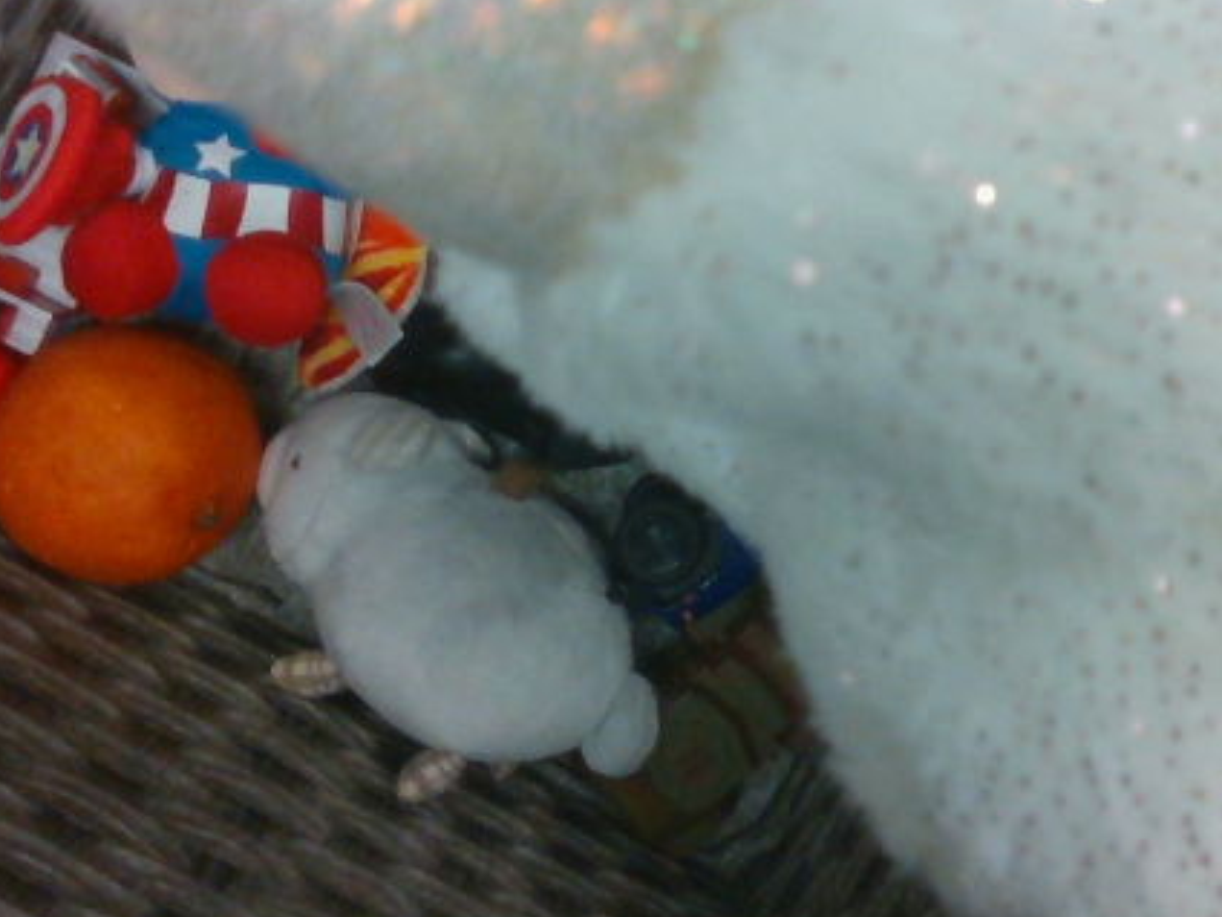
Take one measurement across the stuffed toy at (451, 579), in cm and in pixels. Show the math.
True size ≈ 10.3 cm
Opposite edges: (432, 413), (473, 756)
Size in the image = √((473 - 432)² + (756 - 413)²) = 345 px
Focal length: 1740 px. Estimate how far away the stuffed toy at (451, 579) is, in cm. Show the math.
Distance from the camera = focal length × true size / size in the image = 1740 × 10.3 / 345 = 51.9 cm
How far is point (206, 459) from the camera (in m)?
0.532
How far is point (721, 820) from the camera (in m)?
0.577
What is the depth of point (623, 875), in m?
0.553
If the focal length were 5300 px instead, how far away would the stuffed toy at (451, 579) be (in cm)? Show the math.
Distance from the camera = focal length × true size / size in the image = 5300 × 10.3 / 345 = 158.2 cm
